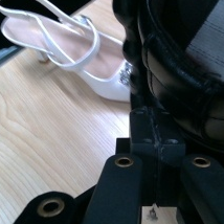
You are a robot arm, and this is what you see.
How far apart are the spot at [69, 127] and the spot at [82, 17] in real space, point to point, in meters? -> They're about 0.138 meters apart.
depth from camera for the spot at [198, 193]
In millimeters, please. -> I'd say 60 millimeters.
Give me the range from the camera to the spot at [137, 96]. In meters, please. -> It's 0.154 meters away.
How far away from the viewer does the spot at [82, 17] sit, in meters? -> Its depth is about 0.289 meters.
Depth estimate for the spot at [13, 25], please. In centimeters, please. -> About 29.0 centimeters.
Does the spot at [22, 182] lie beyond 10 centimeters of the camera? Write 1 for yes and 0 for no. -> 1
